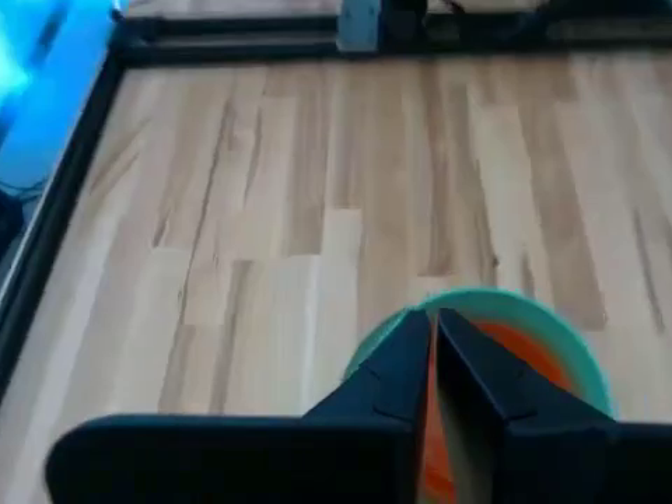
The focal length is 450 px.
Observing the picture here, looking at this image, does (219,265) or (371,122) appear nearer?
(219,265)

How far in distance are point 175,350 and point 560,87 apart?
521 millimetres

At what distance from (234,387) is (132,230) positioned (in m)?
0.209

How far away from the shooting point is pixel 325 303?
429 millimetres

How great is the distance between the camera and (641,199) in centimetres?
44.3

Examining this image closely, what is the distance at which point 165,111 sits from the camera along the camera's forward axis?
0.581 meters

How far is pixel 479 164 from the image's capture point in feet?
1.591

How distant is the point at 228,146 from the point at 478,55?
0.334 m

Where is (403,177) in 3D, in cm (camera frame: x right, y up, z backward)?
(7.4, 8.1, -48.9)

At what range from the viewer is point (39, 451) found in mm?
397

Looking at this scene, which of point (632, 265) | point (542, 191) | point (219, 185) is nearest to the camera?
point (632, 265)

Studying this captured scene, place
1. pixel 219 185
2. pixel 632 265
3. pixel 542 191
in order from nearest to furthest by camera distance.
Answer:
pixel 632 265, pixel 542 191, pixel 219 185

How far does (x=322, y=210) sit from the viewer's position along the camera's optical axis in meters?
0.480

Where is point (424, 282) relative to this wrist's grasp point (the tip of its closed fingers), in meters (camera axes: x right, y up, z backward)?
(0.063, -0.008, -0.318)

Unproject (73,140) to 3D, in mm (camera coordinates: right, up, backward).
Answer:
(-295, 126, -545)

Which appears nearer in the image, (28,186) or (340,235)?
(340,235)

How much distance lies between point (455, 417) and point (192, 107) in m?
0.574

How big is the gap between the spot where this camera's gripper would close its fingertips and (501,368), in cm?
3.7

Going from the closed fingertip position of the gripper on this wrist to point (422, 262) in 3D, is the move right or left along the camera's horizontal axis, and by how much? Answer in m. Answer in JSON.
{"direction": "right", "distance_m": 0.062}

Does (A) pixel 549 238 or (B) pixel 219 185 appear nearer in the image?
(A) pixel 549 238

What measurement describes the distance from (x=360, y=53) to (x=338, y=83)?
55 millimetres

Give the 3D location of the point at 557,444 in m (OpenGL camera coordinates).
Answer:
(0.022, -0.019, -0.042)

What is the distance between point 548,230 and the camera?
0.437 m

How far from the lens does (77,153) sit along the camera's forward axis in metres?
0.545

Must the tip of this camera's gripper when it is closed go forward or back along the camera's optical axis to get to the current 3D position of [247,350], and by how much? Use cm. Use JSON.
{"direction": "forward", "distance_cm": 30.8}

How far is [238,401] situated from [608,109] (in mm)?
515

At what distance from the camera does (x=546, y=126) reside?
50.2 centimetres
